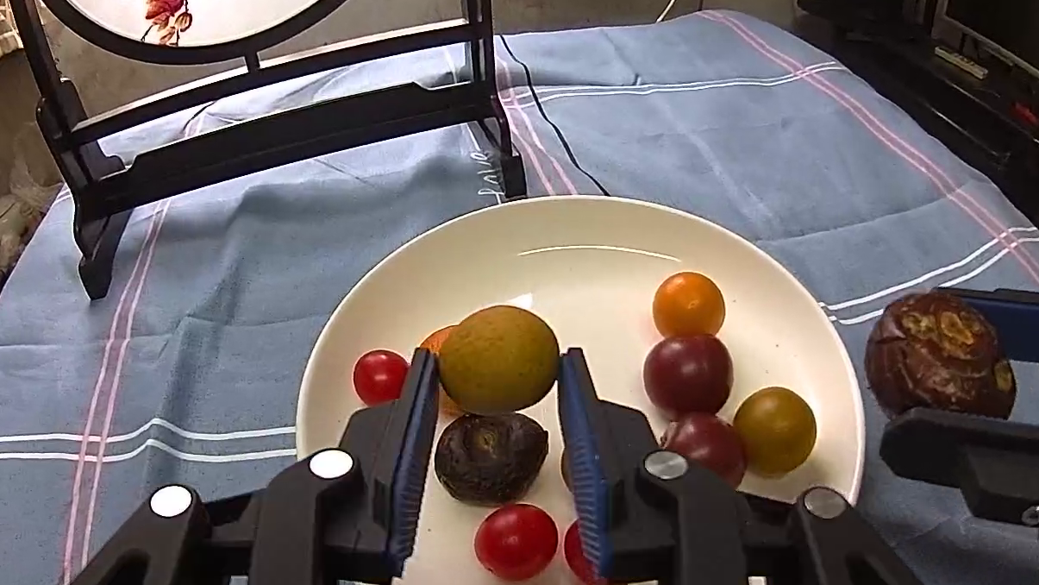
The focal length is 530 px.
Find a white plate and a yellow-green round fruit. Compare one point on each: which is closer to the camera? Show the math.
White plate: at (587, 264), depth ≈ 29.9 cm
Yellow-green round fruit: at (501, 358), depth ≈ 10.9 cm
Compare the depths: 10.9 < 29.9
Answer: yellow-green round fruit
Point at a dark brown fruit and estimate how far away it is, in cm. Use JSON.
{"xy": [932, 350], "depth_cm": 7.9}
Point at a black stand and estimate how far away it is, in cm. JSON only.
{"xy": [108, 191], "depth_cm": 35.0}
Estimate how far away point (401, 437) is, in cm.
8.8
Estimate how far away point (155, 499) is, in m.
0.06
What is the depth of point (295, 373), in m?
0.27
